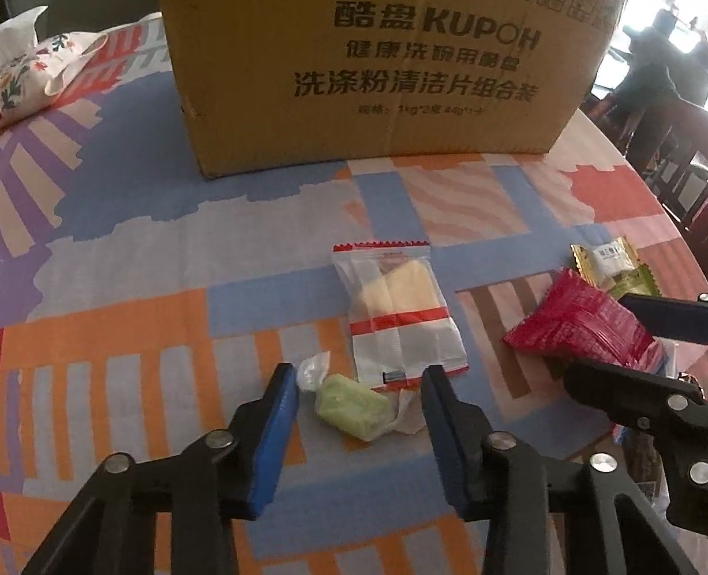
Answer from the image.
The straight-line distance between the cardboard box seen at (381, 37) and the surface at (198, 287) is 13.1 centimeters.
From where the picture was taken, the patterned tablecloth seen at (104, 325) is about 12.7 centimeters away.
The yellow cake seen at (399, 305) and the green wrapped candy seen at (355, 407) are 4.1 centimeters apart.
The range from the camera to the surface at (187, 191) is 16.8 centimeters.
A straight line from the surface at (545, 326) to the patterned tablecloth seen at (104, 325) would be 18.8 centimeters long.
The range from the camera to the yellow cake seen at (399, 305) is 13.3 centimeters.
